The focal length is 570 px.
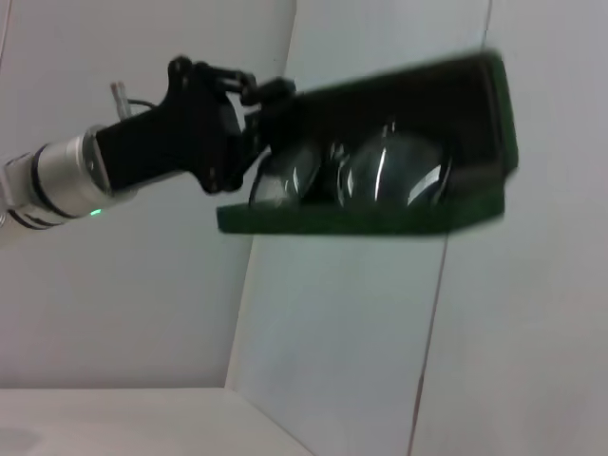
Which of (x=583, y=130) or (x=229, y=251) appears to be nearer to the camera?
(x=583, y=130)

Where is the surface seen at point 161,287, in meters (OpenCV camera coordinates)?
(-0.220, 0.085, 0.850)

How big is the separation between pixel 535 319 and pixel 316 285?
1.072 feet

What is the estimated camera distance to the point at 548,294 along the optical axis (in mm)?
492

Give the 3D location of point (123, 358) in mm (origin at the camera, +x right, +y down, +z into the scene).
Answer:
(-270, 185, 833)

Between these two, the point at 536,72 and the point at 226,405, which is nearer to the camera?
the point at 536,72

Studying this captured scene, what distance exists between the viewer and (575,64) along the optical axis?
50.3cm

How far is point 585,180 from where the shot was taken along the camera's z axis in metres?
0.48

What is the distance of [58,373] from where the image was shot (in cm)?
78.9

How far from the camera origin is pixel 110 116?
2.575 feet

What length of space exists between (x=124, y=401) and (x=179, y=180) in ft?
1.03

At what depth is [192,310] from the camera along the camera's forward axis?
2.889ft

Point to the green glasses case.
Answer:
(380, 217)

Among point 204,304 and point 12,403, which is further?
point 204,304

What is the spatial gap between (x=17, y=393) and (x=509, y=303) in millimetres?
609

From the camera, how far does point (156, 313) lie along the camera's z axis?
2.790 ft

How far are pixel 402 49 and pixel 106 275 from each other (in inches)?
19.54

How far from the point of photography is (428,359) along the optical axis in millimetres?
591
